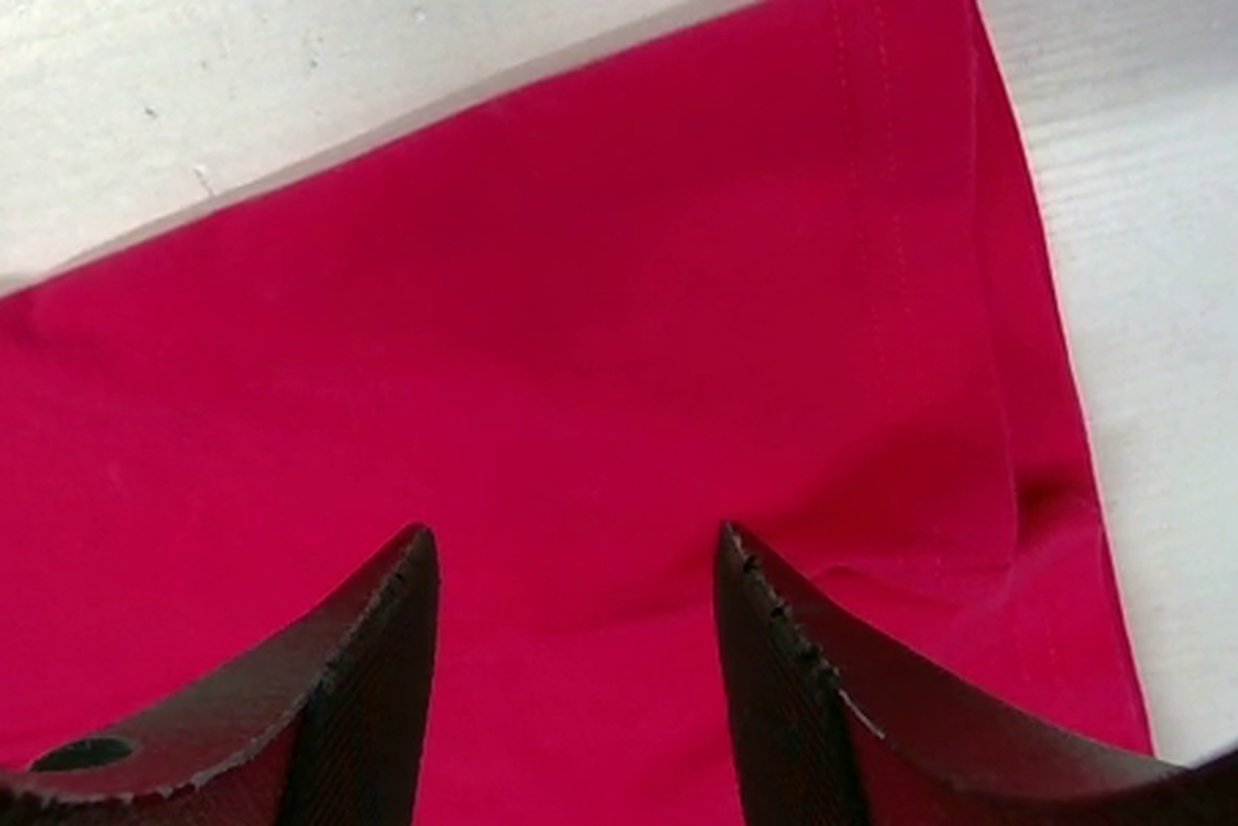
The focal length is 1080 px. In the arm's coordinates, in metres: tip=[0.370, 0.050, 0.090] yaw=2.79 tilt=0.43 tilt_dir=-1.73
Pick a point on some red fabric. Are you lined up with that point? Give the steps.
Red fabric: pixel (714, 274)
Going straight down, the gripper lands at: (615, 311)
Error right in the picture: about 0.019 m
Error up in the picture: about 0.008 m
Picture right, in the arm's axes = (cos(yaw), sin(yaw)) = (cos(2.79), sin(2.79)) = (-0.939, 0.344)
Picture up, in the arm's axes = (-sin(yaw), cos(yaw)) = (-0.344, -0.939)
Move = error right * picture right + error up * picture up = 0.019 * (-0.939, 0.344) + 0.008 * (-0.344, -0.939) = (-0.021, -0.001) m
Target = tip + move = (0.370, 0.050) + (-0.021, -0.001) = (0.349, 0.049) m
Distance to move = sqrt((-0.021)^2 + (-0.001)^2) = 0.021 m
Lined up (within 0.02 m)? 0.021 >= 0.02, so no
